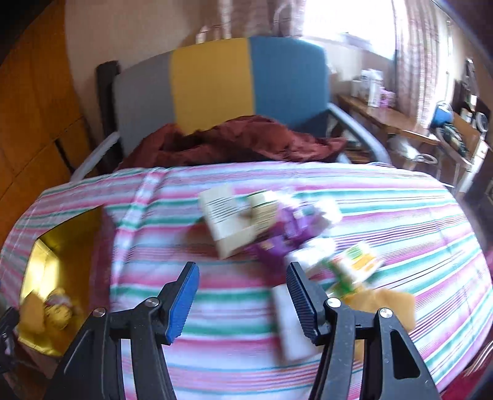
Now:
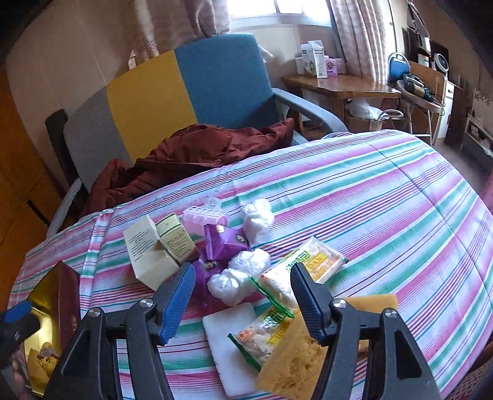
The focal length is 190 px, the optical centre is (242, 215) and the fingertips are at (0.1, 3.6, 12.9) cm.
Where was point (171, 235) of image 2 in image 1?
[264, 208]
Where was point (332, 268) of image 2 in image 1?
[375, 267]
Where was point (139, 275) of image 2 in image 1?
[222, 237]
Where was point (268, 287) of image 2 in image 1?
[336, 269]
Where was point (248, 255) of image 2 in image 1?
[319, 242]
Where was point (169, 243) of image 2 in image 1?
[259, 214]
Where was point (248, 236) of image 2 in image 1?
[316, 227]
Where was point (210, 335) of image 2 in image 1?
[281, 302]
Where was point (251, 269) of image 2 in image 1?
[324, 252]
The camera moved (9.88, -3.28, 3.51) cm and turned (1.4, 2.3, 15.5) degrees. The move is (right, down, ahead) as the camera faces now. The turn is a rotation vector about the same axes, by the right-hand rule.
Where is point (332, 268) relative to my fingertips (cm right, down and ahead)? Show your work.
In image 1: (375, 267)
Lens distortion: too large to triangulate
Estimated depth ≈ 18.1 cm
Right of the camera ≈ 9.6 cm
Down from the camera ≈ 5.8 cm
From the fingertips = (right, down, depth) - fingertips = (9.6, 5.8, 18.1) - (0.1, 3.6, 12.9) = (9.5, 2.2, 5.2) cm
Would the fingertips close on that exact spot? no
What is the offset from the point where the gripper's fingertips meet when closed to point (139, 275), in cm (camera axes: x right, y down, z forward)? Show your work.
In image 1: (222, 237)
Lens distortion: too large to triangulate
Estimated depth ≈ 19.5 cm
Right of the camera ≈ -12.3 cm
Down from the camera ≈ 7.3 cm
From the fingertips = (right, down, depth) - fingertips = (-12.3, 7.3, 19.5) - (0.1, 3.6, 12.9) = (-12.4, 3.7, 6.6) cm
Would the fingertips close on that exact spot? no
